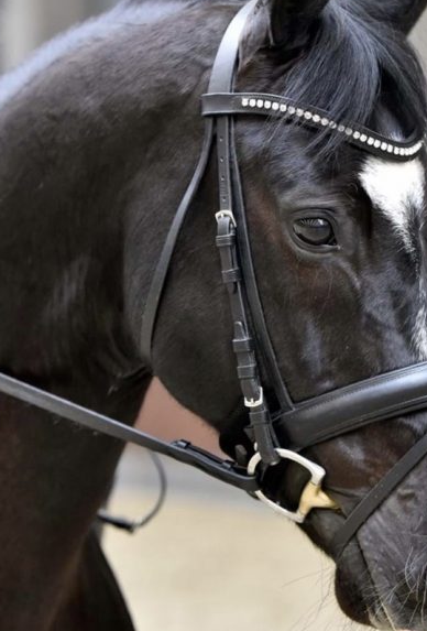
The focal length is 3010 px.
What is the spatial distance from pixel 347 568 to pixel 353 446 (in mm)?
132

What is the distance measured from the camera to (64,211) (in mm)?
3571

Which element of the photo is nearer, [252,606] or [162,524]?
[252,606]

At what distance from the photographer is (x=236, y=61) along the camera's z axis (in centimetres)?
338

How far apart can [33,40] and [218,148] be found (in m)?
20.3

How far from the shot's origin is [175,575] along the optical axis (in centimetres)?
1251

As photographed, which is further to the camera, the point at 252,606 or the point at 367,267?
the point at 252,606

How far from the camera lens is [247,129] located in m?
3.31

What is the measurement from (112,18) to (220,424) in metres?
0.61

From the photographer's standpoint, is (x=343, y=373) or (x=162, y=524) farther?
(x=162, y=524)

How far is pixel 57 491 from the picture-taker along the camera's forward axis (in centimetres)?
370

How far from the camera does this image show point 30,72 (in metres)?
3.74

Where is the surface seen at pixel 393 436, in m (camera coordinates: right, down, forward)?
(0.19, 0.13, 3.17)

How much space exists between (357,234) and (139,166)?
381 millimetres

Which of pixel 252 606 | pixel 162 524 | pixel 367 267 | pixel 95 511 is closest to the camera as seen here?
pixel 367 267

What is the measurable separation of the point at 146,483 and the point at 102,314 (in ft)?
42.4

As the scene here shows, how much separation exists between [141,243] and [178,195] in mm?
83

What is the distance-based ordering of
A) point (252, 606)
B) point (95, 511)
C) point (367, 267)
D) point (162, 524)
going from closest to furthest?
point (367, 267) < point (95, 511) < point (252, 606) < point (162, 524)

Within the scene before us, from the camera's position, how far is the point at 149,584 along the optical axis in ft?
40.1

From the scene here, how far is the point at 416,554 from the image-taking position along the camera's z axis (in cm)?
309

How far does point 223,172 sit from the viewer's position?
330 cm

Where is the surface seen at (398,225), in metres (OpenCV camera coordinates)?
(0.20, -0.10, 3.20)

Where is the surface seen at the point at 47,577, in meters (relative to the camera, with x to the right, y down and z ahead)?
(-0.21, 0.33, 3.74)
